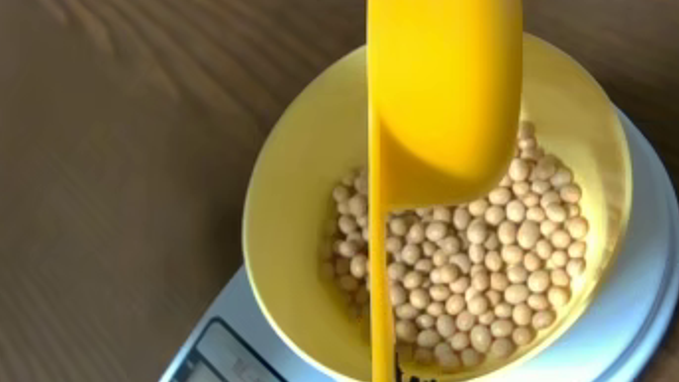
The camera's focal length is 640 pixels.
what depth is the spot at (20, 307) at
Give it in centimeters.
35 cm.

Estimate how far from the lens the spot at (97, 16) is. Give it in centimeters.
43 cm.

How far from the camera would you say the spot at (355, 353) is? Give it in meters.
0.20 m.

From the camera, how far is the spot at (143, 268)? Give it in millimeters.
330 mm.

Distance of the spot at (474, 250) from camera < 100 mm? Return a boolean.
False

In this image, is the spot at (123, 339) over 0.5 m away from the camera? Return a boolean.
False

